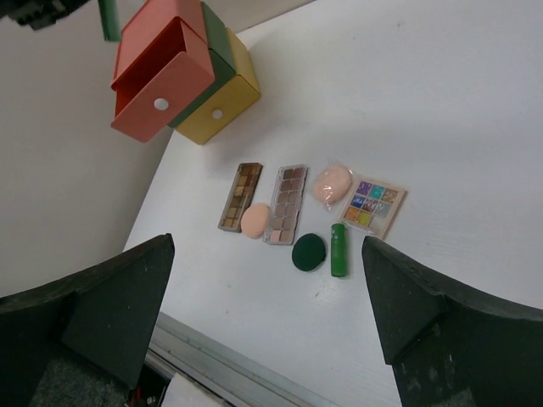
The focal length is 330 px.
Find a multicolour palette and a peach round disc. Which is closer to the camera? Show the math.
Multicolour palette: at (372, 205), depth ≈ 42.5 cm
Peach round disc: at (255, 216), depth ≈ 54.2 cm
Depths: 42.5 < 54.2
Answer: multicolour palette
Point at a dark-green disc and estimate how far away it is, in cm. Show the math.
Position in the image: (310, 248)
Endpoints: (295, 265), (321, 239)
Size in pixels = √((321 - 295)² + (265 - 239)²) = 37 px
True size ≈ 5.2 cm
Distance from the camera = focal length × true size / size in pixels = 330 × 5.2 / 37 = 46.4 cm
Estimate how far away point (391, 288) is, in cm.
10.8
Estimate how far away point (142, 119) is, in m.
0.541
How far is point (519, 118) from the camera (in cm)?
36.1
